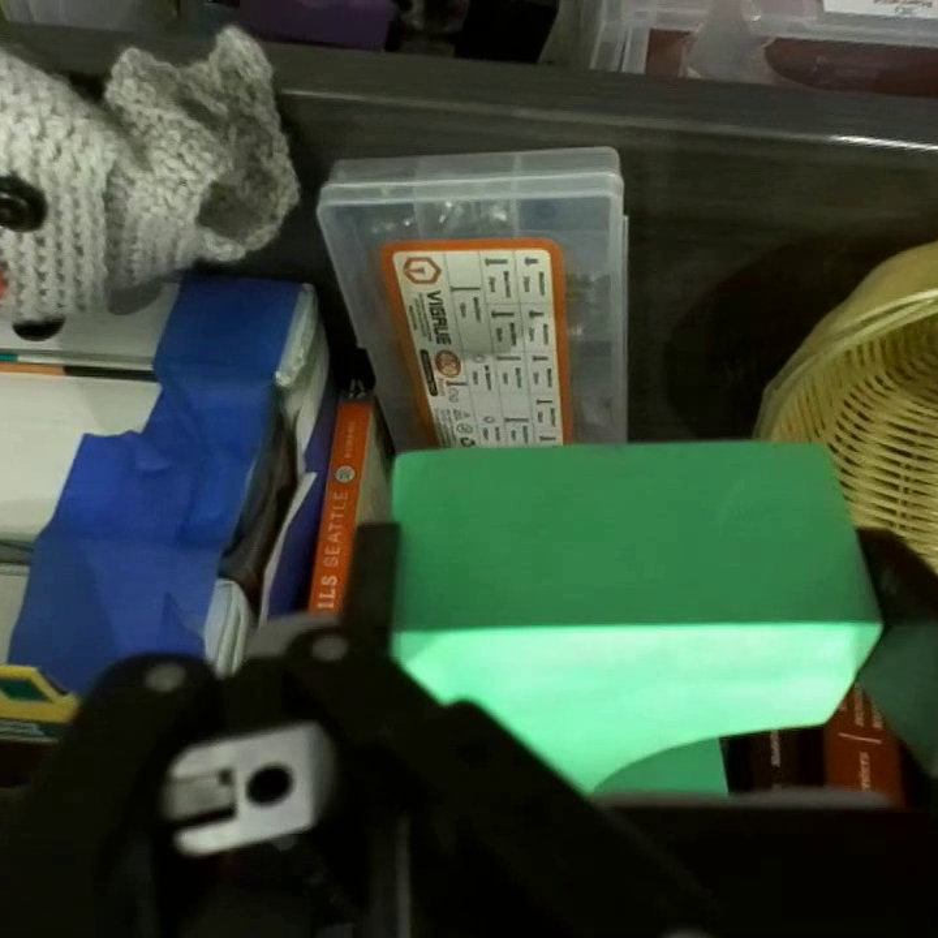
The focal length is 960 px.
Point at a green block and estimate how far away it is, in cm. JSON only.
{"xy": [636, 603], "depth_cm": 14.0}
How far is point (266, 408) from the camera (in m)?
0.343
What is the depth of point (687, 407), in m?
0.409
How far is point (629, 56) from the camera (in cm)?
46.9
